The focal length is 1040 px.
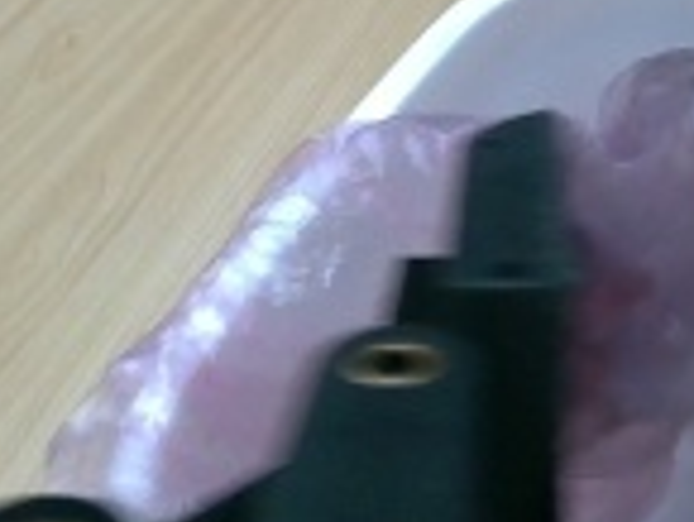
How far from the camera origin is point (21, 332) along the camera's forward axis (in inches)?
14.02

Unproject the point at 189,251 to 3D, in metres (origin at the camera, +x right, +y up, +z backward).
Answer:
(-0.050, 0.004, -0.358)

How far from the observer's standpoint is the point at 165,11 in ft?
1.465

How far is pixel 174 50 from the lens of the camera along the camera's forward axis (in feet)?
1.410

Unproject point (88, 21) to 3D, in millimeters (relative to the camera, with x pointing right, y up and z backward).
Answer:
(-105, 101, -457)

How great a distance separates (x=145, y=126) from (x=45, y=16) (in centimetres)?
9.7

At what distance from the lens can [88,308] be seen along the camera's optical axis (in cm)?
35.4

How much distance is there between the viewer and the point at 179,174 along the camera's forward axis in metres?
0.382

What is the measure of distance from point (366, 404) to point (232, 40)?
0.370 m

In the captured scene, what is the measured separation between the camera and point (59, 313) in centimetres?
35.7

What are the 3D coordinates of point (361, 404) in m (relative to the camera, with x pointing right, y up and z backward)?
(0.001, -0.009, -0.069)

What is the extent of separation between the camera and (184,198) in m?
0.375

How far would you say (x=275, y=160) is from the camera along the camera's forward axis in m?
0.375

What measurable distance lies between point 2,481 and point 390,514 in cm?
28.5

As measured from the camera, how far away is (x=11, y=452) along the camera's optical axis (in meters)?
0.328
